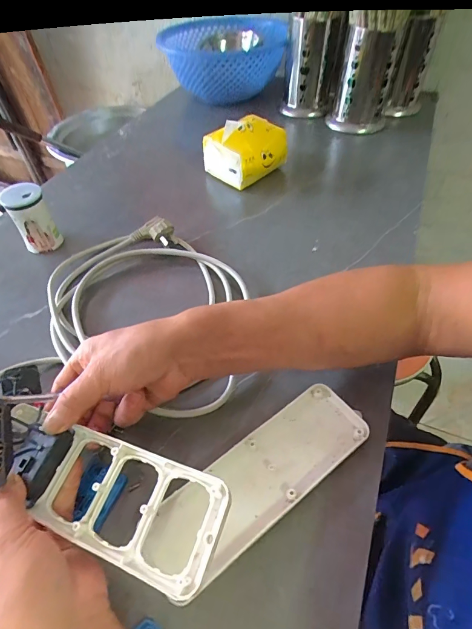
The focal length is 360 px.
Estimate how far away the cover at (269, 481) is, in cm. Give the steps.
Edges: (157, 568), (342, 400)
Real size ≈ 21.1 cm
Size in the image = √((342 − 157)² + (568 − 400)²) = 250 px
Depth = focal length × real size / size in the image = 360 × 21.1 / 250 = 30.4 cm
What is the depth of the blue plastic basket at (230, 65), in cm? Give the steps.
Edges: (156, 43), (287, 43)
Real size ≈ 29.8 cm
Size in the image = 287 − 156 = 131 px
Depth = focal length × real size / size in the image = 360 × 29.8 / 131 = 81.9 cm
